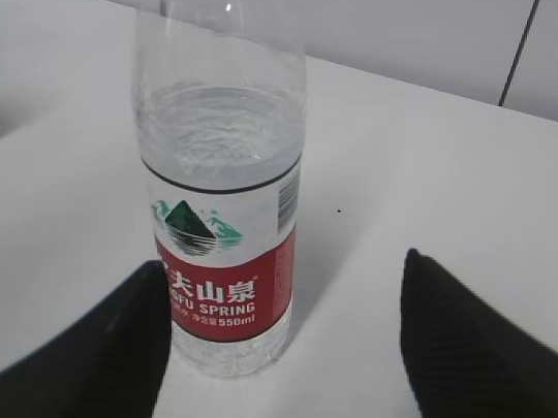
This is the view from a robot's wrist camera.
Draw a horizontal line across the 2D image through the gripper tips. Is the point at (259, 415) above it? no
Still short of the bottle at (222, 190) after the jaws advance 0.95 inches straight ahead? yes
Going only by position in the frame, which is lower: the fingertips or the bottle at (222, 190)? the fingertips
